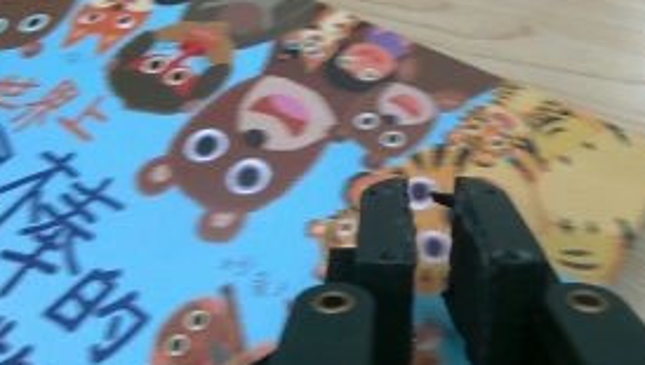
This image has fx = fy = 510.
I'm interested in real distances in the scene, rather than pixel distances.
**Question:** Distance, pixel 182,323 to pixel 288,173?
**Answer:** 1.8 in

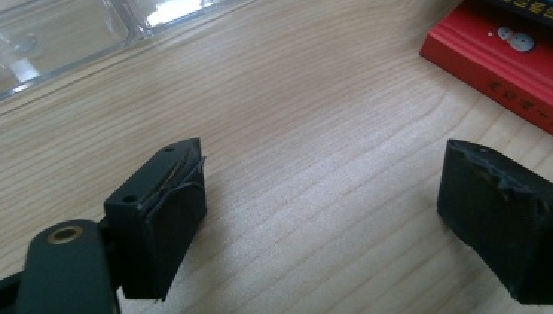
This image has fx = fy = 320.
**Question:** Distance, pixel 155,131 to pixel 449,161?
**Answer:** 3.7 in

